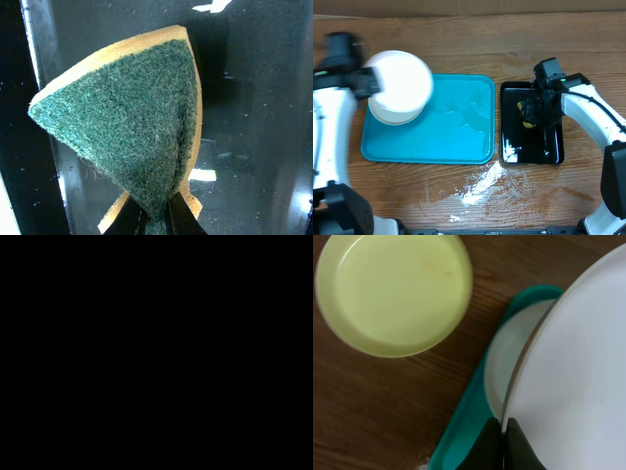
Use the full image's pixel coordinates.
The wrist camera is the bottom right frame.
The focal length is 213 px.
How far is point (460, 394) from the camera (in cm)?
27.3
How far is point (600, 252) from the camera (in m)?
0.280
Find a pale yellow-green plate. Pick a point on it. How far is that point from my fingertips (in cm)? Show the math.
Where the fingertips would meet: pixel (499, 428), depth ≈ 9.5 cm
Pale yellow-green plate: pixel (393, 290), depth ≈ 27.4 cm
Forward = object depth - fingertip depth = 27.4 - 9.5 = 17.9 cm
Right of the fingertips ≈ -14.0 cm
Down from the fingertips ≈ -11.5 cm
Distance = √(forward² + right² + down²) = √(17.9² + (-14.0)² + (-11.5)²) = 25.5 cm
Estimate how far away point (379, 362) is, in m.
0.273
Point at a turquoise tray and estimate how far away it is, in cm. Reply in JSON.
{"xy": [463, 414], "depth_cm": 27.2}
